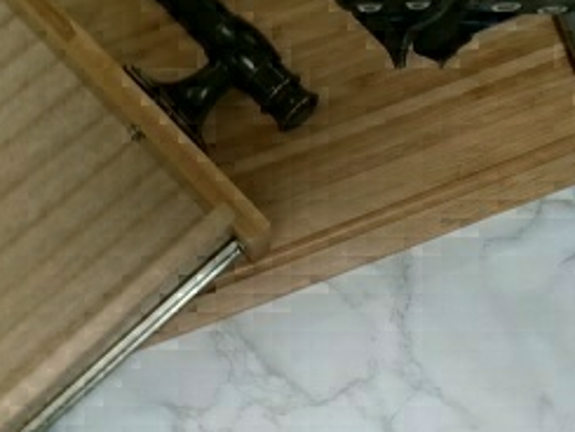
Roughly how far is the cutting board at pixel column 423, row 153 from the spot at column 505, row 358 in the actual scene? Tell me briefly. Best guess: 11.9 cm.
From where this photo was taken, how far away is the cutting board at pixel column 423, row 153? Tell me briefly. Depth: 40.2 cm.
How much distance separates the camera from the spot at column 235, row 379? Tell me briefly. Close to 39.3 cm.
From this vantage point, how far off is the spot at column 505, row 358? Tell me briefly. That's 39.7 cm.
